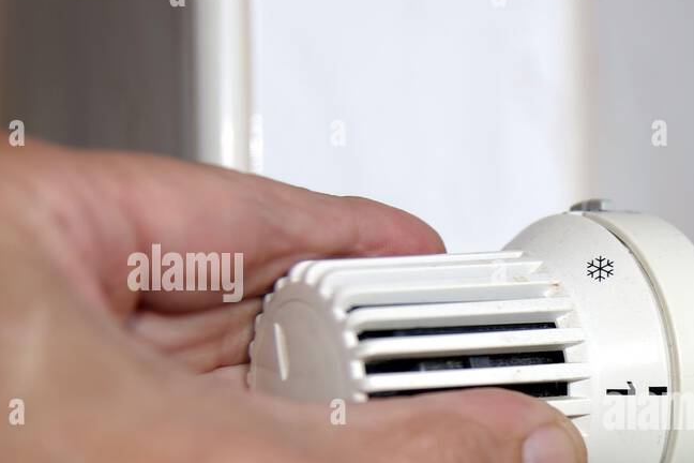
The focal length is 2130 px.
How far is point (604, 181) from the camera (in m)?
0.52
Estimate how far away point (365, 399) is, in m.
0.34
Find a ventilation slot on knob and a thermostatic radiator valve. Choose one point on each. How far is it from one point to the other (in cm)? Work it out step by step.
Ventilation slot on knob: pixel (462, 329), depth ≈ 36.2 cm
Thermostatic radiator valve: pixel (590, 357), depth ≈ 37.1 cm
Gap in the image plane ≈ 2.2 cm
Depth gap = 37.1 - 36.2 = 0.9 cm
Total distance = √(gap in the image plane² + depth gap²) = √(2.2² + 0.9²) = 2.4 cm
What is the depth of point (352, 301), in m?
0.35
